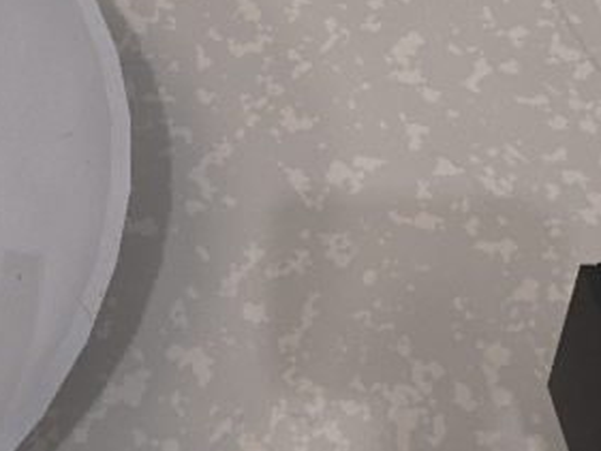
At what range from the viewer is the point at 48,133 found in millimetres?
185

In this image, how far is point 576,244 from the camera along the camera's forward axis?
20.3 centimetres

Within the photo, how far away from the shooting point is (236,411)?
0.19 metres

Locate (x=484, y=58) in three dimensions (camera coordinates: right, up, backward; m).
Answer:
(0.039, 0.036, -0.215)

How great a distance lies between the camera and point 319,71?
0.693 feet

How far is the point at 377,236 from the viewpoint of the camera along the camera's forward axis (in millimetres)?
200

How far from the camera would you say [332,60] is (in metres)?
0.21

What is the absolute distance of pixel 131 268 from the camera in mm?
194

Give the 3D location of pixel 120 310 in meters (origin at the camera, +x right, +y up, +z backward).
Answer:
(-0.034, -0.016, -0.191)

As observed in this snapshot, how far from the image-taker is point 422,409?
0.19 m

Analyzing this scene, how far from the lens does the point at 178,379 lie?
18.8 cm
